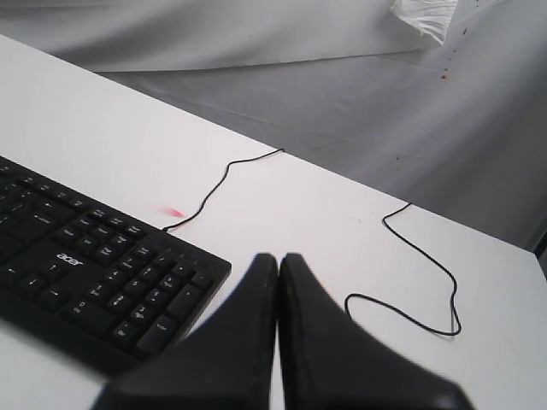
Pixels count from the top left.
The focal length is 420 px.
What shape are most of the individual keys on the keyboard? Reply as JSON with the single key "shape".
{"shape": "square"}

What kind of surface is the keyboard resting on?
a white tabletop

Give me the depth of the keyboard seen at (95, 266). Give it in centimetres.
approximately 34.1 cm

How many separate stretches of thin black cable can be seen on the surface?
two

